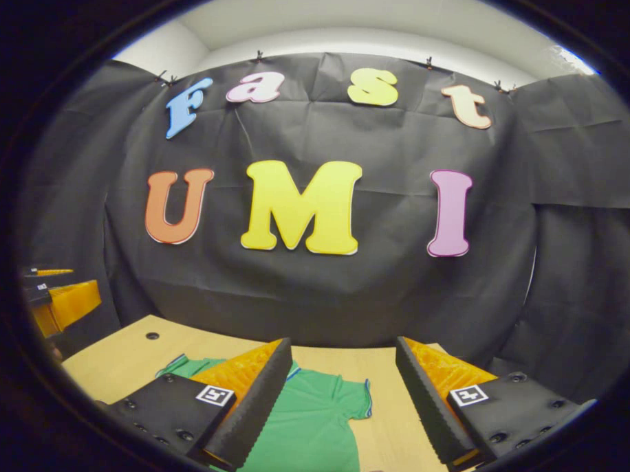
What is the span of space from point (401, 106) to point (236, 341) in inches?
44.80

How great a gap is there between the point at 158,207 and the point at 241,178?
0.37 metres

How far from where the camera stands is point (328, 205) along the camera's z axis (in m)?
0.64

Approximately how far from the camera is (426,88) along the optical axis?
656 mm

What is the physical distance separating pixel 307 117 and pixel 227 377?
808 mm

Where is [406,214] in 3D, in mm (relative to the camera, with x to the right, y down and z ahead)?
(273, -75, 616)

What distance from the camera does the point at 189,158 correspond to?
27.05 inches

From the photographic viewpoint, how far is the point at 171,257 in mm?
665

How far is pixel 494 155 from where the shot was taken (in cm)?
58.2

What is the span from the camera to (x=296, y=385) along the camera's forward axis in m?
0.43

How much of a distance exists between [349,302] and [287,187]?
17.10 inches

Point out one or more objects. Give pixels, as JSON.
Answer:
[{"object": "tabletop", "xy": [108, 357]}, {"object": "shirt", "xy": [314, 429]}]

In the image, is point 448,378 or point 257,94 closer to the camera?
point 448,378

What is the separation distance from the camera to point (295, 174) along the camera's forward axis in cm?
65.7

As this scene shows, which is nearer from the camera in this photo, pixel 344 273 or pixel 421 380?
pixel 421 380

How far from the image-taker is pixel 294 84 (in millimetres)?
689

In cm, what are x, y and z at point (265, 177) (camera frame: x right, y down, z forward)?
(-15.8, -20.8, 66.0)

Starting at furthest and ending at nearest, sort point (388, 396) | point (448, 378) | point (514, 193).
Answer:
point (514, 193) → point (388, 396) → point (448, 378)
